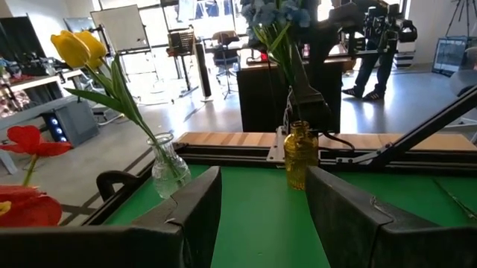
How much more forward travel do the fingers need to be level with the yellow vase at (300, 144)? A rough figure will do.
12 in forward.
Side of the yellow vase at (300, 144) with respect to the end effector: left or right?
From what I can see, right.
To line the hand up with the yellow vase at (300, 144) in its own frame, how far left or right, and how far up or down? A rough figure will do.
Go 4 in right and 4 in down.
